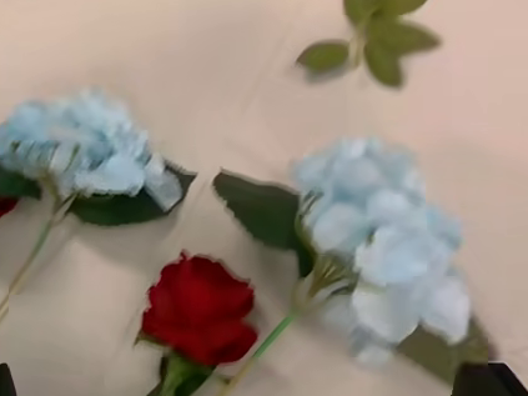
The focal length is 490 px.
**What's the grasp width for the bloom at 197,307 in millimeters?**
Somewhere near 78 mm.

**How much distance separates the camera from the bloom at 197,307 in millimeters?**
Maybe 321 mm.

